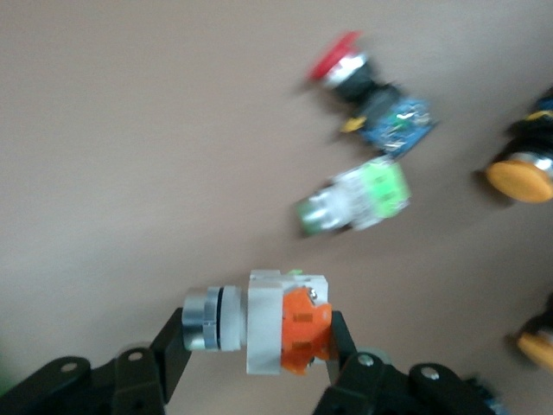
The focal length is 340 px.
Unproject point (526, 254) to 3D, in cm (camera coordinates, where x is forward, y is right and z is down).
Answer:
(24.2, 18.0, 3.2)

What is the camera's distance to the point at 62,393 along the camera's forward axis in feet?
0.31

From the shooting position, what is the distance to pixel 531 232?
0.787ft

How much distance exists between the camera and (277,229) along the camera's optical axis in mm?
237

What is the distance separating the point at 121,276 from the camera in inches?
9.42

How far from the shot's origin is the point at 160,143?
9.03 inches

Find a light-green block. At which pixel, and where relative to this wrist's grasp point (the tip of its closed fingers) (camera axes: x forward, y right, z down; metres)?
(359,198), offset (0.042, 0.060, -0.070)

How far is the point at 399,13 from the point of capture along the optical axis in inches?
8.74

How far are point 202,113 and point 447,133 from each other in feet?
0.56

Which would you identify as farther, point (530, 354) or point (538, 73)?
point (530, 354)

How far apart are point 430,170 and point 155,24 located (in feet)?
0.69

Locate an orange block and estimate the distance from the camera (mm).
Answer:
(304,329), 134 mm

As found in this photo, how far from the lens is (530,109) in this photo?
0.754 feet

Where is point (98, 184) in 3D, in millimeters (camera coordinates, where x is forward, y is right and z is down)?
(232, -126, -19)

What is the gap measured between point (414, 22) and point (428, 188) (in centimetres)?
11.2

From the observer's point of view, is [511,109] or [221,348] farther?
[511,109]

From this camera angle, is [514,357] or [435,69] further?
[514,357]

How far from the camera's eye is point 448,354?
24.9 cm

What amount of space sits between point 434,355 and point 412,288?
0.183ft
